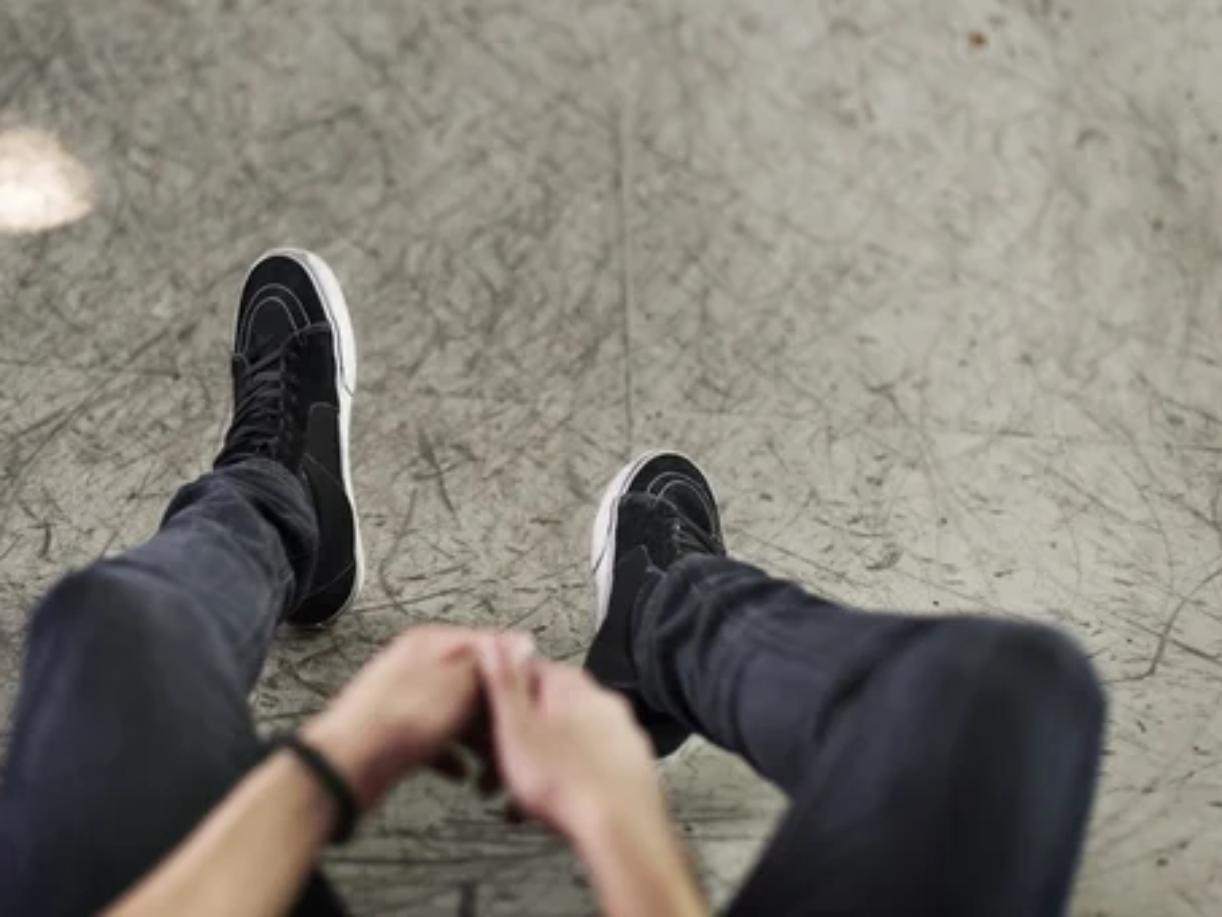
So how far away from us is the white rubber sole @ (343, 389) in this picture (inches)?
57.4 in
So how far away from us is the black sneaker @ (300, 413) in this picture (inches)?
55.8 in
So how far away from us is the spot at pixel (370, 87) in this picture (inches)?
63.5 in
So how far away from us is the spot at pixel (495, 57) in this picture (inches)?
64.4 in
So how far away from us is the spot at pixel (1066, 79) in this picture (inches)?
65.7 in
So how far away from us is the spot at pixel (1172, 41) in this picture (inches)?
66.7 in
